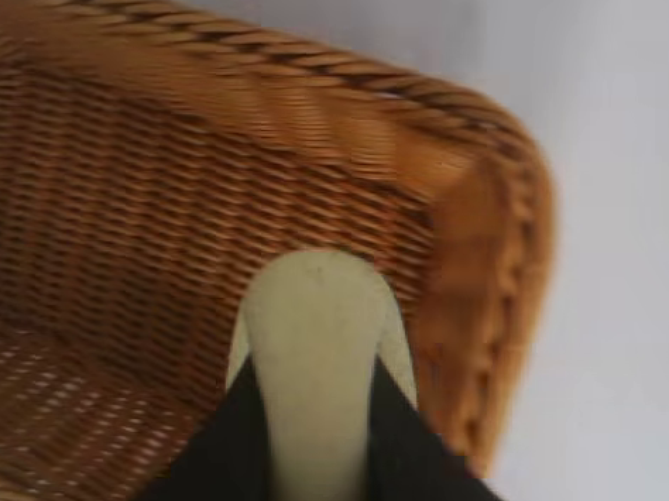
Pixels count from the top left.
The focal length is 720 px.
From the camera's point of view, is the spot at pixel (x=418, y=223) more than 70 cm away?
No

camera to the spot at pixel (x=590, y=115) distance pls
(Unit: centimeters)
Measured from the camera, the spot at pixel (x=590, y=115) is 27.1 cm away.

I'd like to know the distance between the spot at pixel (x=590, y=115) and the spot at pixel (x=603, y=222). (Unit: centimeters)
The segment joining the spot at pixel (x=590, y=115) and the spot at pixel (x=603, y=222) has a length of 4.0 cm.

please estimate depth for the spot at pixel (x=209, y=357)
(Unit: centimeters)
Looking through the camera, the spot at pixel (x=209, y=357) is about 30.7 cm away.

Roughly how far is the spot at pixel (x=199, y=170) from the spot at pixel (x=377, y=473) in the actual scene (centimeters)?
Going straight from the spot at pixel (x=199, y=170) to the spot at pixel (x=377, y=473) covers 23.8 cm.

